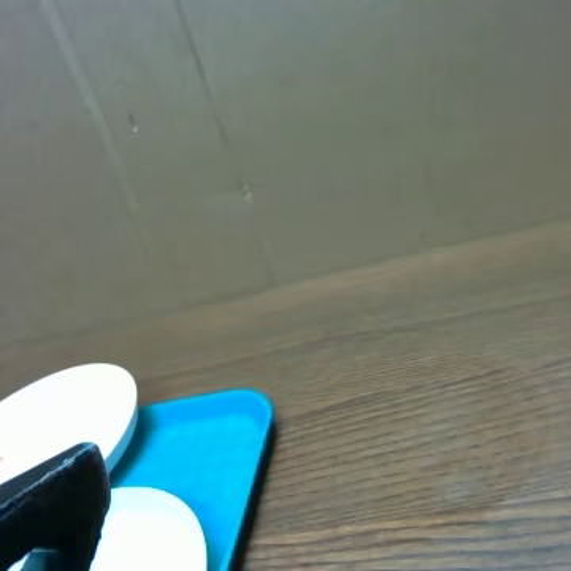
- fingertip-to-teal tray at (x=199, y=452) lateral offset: 11.9 centimetres to the left
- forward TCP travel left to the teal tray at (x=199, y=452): 23.3 centimetres
